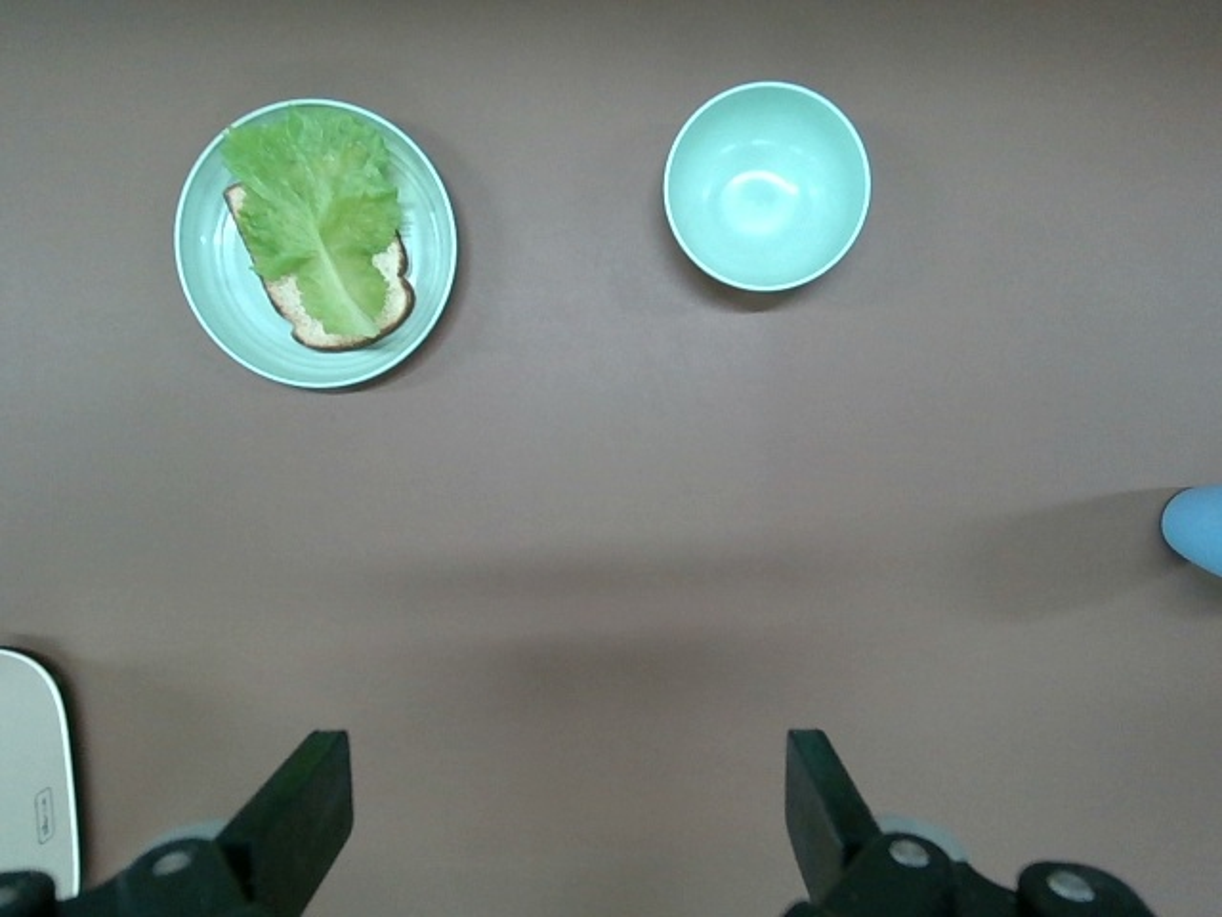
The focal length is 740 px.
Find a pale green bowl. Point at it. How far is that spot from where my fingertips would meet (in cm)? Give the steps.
Where the fingertips would meet: pixel (570, 746), depth ≈ 16.4 cm
Pale green bowl: pixel (766, 186), depth ≈ 52.5 cm
Ahead = object depth - fingertip depth = 52.5 - 16.4 = 36.1 cm
Right of the fingertips ≈ 11.7 cm
Down from the fingertips ≈ -26.2 cm
Straight-line distance = √(ahead² + right² + down²) = √(36.1² + 11.7² + (-26.2)²) = 46.1 cm
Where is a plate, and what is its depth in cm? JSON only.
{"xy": [226, 295], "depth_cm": 53.6}
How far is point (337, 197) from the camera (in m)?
0.505
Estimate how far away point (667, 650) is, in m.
0.566
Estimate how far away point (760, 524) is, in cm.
55.8
